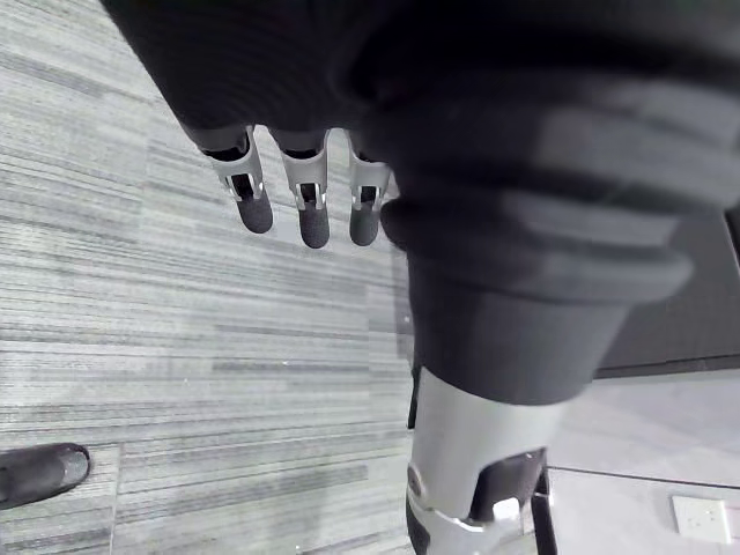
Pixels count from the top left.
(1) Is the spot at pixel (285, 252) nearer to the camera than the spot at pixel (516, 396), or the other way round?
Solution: The spot at pixel (516, 396)
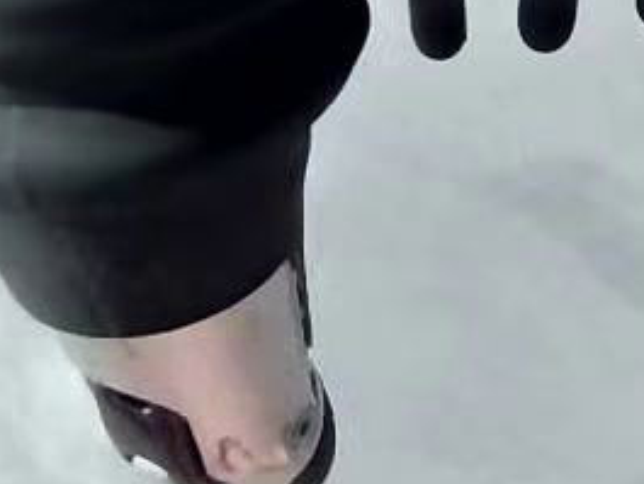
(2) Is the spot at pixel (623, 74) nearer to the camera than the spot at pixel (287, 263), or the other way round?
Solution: The spot at pixel (287, 263)
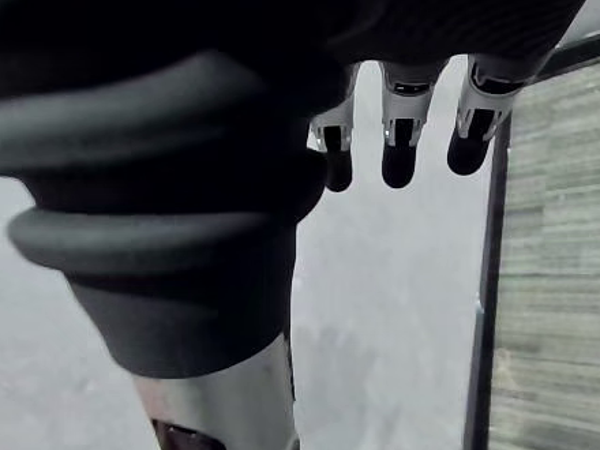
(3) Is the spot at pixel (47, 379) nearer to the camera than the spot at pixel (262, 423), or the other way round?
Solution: The spot at pixel (262, 423)
